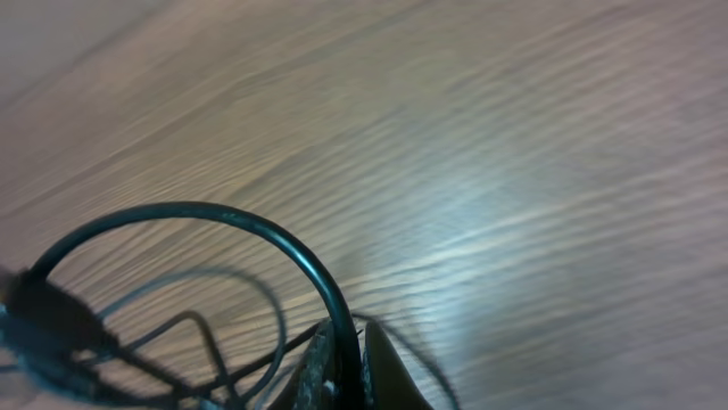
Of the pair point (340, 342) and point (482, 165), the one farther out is point (482, 165).
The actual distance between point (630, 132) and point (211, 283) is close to 349 mm.
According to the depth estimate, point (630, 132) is 250 mm from the camera.
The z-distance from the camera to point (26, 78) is 470 mm.
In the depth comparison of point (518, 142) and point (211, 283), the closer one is point (518, 142).
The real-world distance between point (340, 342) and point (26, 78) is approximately 608 mm.
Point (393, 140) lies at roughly 304 mm from the camera.
